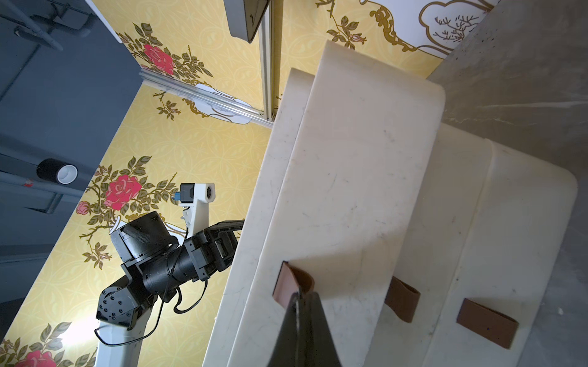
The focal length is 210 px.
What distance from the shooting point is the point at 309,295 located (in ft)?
0.298

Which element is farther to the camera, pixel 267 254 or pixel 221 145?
pixel 221 145

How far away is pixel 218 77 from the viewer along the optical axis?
72.9 centimetres

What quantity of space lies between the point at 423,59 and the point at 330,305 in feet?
1.799

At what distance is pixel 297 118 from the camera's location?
14.1cm

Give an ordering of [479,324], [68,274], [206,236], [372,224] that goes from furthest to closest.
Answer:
1. [68,274]
2. [206,236]
3. [479,324]
4. [372,224]

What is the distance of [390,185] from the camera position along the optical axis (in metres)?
0.114

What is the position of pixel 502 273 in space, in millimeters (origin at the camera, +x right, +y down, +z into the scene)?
(168, 68, 161)

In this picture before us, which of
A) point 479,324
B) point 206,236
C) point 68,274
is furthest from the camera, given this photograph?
point 68,274

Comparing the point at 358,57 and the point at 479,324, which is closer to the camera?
the point at 358,57

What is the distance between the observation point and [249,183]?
0.838 meters

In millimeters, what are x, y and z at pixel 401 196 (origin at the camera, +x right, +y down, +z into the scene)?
(60, 7, 114)

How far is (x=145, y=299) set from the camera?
0.360 m

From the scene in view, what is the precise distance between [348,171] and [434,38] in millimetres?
482

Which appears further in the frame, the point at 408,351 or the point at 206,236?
the point at 206,236

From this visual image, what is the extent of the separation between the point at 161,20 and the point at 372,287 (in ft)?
2.550

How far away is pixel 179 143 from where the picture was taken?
821mm

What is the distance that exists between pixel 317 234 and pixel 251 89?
0.723 meters

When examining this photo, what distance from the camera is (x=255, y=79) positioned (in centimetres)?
68.6

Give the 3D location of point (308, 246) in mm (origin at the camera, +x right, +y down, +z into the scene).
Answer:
(8, 32, 114)

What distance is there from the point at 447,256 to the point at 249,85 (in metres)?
0.722

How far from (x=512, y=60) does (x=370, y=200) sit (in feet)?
1.054

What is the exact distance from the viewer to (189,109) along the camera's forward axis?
0.838m
